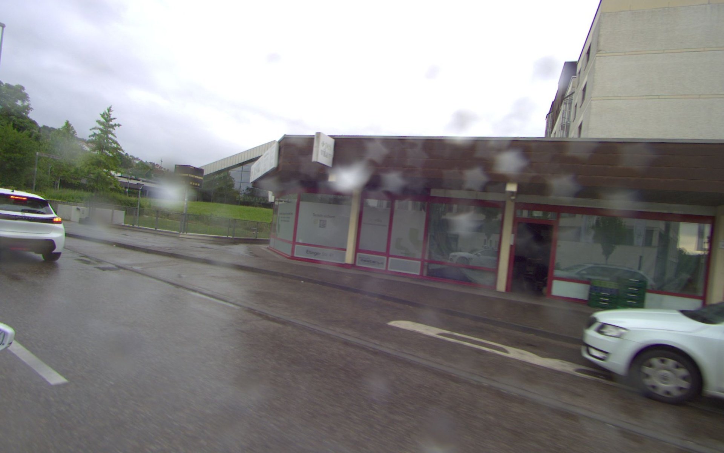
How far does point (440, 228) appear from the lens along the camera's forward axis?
1236 centimetres

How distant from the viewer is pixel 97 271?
831cm

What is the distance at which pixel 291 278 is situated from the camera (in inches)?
389

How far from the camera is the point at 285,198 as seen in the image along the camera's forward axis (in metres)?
17.0

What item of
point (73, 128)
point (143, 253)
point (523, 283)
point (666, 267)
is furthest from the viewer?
point (73, 128)

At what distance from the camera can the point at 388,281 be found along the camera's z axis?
10.8 metres

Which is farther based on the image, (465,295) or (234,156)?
(234,156)

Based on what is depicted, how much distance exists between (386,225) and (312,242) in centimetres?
296

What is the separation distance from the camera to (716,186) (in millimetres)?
7943

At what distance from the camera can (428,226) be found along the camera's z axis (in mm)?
12599

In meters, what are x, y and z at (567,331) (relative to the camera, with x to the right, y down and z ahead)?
(3.82, 1.70, 6.98)

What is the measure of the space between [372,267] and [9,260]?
9.31m

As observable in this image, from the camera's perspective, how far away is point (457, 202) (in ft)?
39.6

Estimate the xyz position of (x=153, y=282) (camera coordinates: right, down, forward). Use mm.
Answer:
(-4429, 923, 7841)

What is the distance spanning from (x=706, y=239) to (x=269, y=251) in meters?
15.5

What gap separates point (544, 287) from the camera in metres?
11.9

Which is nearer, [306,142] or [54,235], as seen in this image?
[54,235]

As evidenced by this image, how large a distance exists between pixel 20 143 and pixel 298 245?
22346 mm

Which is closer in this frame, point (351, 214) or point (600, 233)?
point (600, 233)

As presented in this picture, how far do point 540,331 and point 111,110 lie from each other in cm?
4790

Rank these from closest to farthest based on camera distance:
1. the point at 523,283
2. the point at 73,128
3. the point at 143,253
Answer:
the point at 143,253
the point at 523,283
the point at 73,128

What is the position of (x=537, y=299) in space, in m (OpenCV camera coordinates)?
(4.98, 1.72, 10.65)

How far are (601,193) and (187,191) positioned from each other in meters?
18.5
